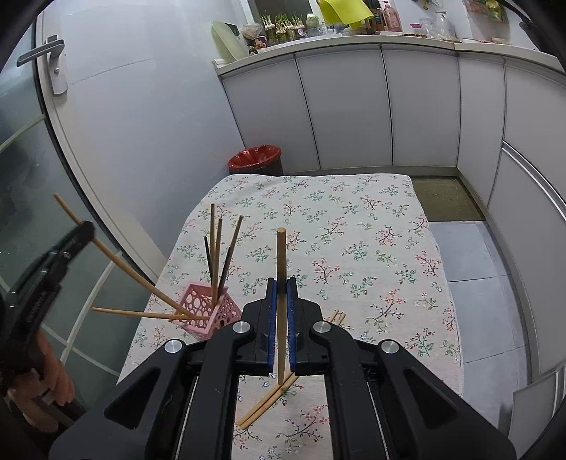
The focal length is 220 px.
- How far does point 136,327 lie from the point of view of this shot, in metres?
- Point 136,327 has a depth from the camera of 0.406 metres.
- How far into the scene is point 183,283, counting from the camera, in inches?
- The depth of point 183,283 is 17.9 inches.
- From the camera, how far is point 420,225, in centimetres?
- From the viewpoint of this photo, point 420,225 is 39.9 centimetres away.
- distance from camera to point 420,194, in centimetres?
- Along the camera's viewing axis, point 420,194 is 94.1 centimetres out.
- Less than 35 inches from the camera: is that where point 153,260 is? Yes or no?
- yes
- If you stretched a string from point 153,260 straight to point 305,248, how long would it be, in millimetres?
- Point 153,260 and point 305,248 are 378 millimetres apart.
